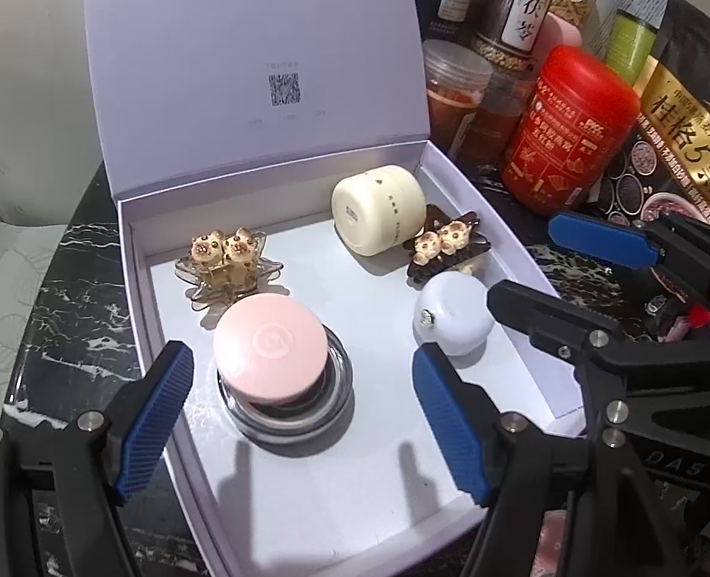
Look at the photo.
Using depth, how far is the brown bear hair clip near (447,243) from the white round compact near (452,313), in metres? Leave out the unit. 0.044
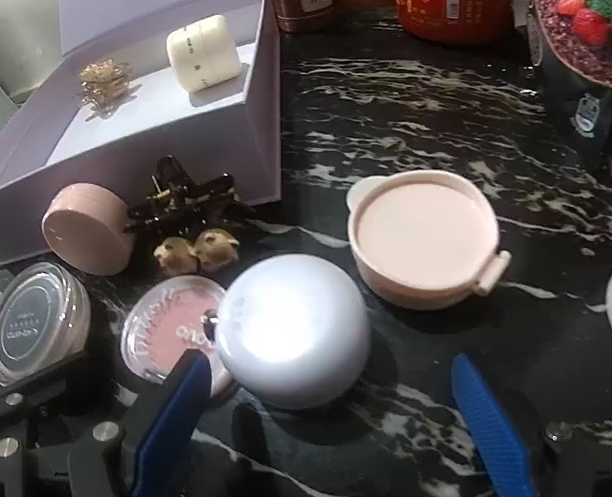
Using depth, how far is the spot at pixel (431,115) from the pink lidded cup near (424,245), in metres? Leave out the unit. 0.112
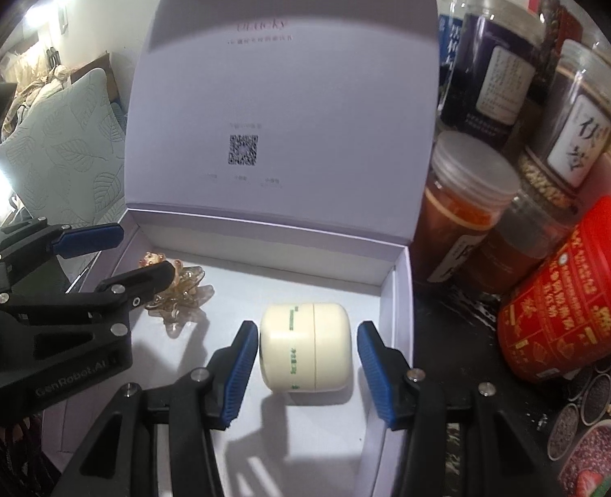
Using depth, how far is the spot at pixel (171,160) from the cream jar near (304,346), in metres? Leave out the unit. 0.149
